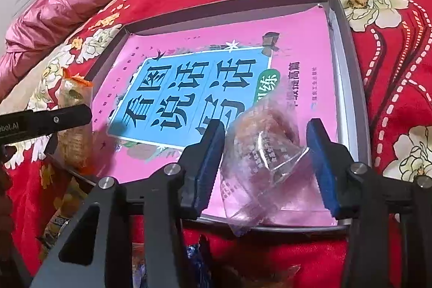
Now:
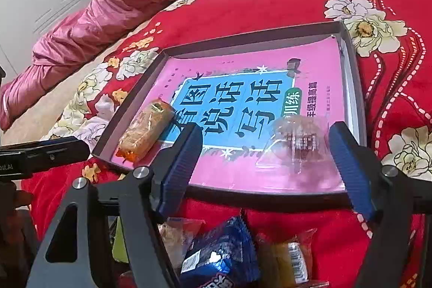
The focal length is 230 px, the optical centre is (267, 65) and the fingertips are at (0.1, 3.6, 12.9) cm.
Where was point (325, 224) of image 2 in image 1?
[311, 260]
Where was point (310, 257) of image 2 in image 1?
out of view
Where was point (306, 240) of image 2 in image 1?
[287, 279]
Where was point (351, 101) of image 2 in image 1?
[343, 88]
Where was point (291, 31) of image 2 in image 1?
out of view
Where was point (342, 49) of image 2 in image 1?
[330, 22]
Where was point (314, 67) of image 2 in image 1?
[296, 42]
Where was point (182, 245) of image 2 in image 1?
[135, 274]
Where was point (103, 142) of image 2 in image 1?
[55, 139]
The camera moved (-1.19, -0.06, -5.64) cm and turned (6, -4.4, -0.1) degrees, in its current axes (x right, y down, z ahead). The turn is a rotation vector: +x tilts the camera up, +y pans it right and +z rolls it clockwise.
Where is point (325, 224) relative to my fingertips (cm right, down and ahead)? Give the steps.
In image 1: (311, 260)
Lens distortion: too large to triangulate
Depth ≈ 13.0 cm
Right of the camera ≈ 4.1 cm
Down from the camera ≈ 11.2 cm
Offset = (right, down, depth) − fingertips = (4.1, 11.2, 13.0) − (0.1, 3.6, 12.9) = (4.0, 7.6, 0.1) cm
Between the fingers? no
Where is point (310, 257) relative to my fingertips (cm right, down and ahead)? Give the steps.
In image 1: out of view, so can't triangulate
Depth ≈ 11.2 cm
Right of the camera ≈ 2.9 cm
Down from the camera ≈ 12.9 cm
Offset = (right, down, depth) − fingertips = (2.9, 12.9, 11.2) − (0.1, 3.6, 12.9) = (2.8, 9.3, -1.7) cm
Between the fingers? no
